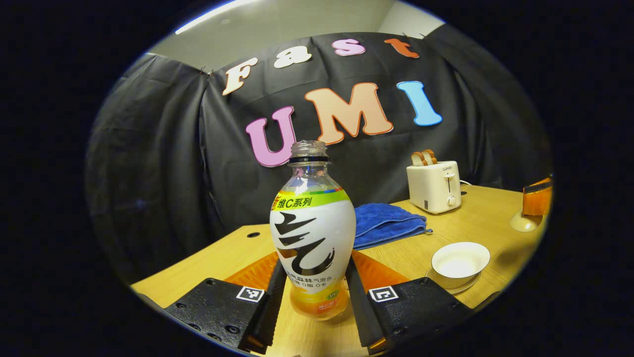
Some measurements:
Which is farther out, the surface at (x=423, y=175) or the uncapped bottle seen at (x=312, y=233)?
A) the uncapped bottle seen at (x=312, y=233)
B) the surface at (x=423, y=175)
B
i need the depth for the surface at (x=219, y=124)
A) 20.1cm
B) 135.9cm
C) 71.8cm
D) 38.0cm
C
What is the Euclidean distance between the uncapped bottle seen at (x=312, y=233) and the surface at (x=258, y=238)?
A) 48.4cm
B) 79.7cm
A
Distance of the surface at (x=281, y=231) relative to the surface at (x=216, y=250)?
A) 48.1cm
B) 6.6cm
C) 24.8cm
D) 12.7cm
A
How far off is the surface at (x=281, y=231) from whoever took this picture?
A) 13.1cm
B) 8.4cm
B
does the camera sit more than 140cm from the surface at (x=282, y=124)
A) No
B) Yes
A
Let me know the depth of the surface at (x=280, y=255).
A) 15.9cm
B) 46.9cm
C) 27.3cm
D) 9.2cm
D
